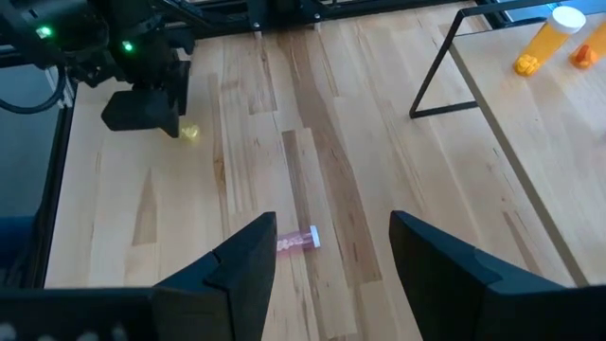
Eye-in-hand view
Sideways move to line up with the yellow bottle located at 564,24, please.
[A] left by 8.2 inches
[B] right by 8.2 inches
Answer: [B] right by 8.2 inches
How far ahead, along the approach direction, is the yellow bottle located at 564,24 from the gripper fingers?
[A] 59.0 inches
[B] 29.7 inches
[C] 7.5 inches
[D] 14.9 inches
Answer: [C] 7.5 inches
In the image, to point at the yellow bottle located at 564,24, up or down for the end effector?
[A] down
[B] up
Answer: [B] up
